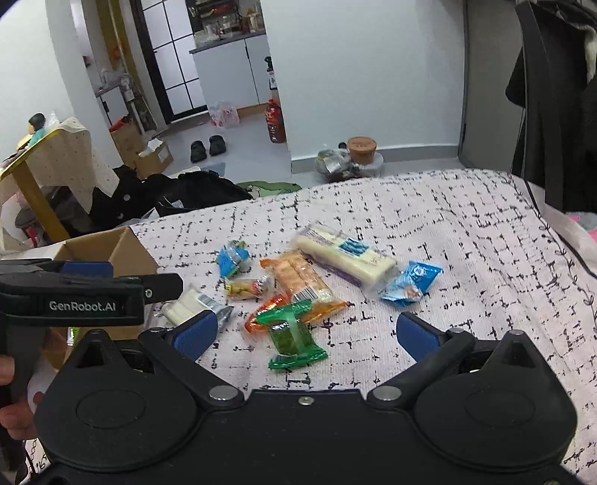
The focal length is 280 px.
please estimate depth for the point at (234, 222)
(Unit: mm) 420
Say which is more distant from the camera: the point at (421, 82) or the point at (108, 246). point at (421, 82)
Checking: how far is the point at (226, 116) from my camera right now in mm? 2110
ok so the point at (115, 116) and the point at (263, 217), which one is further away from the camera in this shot point at (115, 116)
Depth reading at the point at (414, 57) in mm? 1001
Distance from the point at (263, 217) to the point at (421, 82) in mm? 1180
